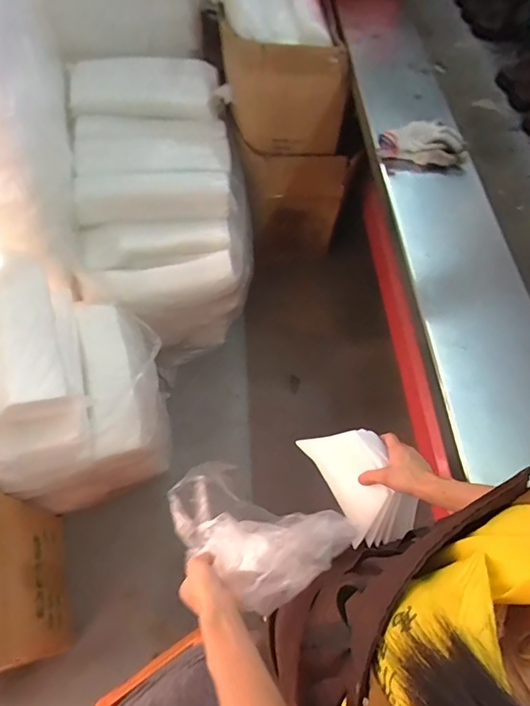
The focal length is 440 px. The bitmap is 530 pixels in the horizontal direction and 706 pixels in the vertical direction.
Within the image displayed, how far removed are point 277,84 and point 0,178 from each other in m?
0.777

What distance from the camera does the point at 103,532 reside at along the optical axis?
1.216m

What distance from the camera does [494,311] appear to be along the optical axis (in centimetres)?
82.6

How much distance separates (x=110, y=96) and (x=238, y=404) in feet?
3.350

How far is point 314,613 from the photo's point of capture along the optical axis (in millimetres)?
514

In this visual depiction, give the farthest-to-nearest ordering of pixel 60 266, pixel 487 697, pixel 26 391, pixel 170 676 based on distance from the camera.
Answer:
pixel 60 266 > pixel 26 391 > pixel 170 676 > pixel 487 697

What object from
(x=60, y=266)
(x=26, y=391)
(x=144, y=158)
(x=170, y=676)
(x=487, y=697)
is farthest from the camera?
(x=144, y=158)

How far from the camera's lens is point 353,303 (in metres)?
1.491

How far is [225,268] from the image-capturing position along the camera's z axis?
126.7 centimetres

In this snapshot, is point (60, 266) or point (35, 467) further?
point (60, 266)

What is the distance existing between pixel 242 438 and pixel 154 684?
2.565 feet

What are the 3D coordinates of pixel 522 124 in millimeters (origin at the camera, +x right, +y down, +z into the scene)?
(700, -621, 1188)

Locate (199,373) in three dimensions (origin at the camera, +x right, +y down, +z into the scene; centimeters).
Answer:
(-21.6, 6.6, 144.5)

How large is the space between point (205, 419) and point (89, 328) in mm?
478

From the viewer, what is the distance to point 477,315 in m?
0.821

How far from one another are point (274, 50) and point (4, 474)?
1.234m

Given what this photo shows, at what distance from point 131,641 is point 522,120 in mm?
1761

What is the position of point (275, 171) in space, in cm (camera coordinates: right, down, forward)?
(3.2, -57.7, 138.8)

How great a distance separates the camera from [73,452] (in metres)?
0.997

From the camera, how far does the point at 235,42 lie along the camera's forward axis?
1265 mm

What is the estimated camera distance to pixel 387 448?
0.666 m

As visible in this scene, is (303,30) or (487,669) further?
(303,30)

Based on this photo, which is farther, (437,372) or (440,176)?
(440,176)
